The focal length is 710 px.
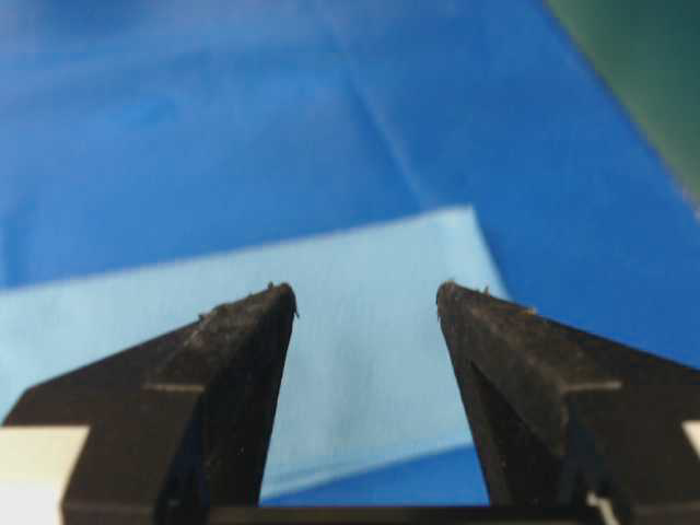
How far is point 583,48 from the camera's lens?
0.55 meters

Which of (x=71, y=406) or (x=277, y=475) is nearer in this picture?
(x=71, y=406)

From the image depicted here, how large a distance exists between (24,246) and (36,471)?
1.269ft

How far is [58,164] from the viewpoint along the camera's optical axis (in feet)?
1.51

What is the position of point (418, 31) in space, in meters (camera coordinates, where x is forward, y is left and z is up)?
(0.548, -0.056, 0.186)

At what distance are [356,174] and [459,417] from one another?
176mm

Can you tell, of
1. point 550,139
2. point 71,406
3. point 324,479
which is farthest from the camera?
point 550,139

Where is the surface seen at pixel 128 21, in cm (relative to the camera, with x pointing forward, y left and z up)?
(54.8, 16.7, 19.4)

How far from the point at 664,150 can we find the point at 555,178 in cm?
8.5

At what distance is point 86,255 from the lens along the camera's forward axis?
418 millimetres

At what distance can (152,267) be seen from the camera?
16.24 inches

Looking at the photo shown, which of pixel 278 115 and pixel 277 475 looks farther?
pixel 278 115

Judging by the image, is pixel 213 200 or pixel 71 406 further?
pixel 213 200

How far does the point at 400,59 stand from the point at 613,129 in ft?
0.52

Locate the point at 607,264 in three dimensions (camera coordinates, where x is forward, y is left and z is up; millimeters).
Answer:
(422, -155, 5)

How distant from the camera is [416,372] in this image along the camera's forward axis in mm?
377

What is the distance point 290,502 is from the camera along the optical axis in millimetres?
336

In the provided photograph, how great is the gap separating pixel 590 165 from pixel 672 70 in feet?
0.44

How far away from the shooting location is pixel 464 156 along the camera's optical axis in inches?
18.55

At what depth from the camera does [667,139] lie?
0.49 meters

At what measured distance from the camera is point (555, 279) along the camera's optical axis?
1.360ft

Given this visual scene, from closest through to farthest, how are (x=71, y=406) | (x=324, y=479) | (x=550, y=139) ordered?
(x=71, y=406)
(x=324, y=479)
(x=550, y=139)

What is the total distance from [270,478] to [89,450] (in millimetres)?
280
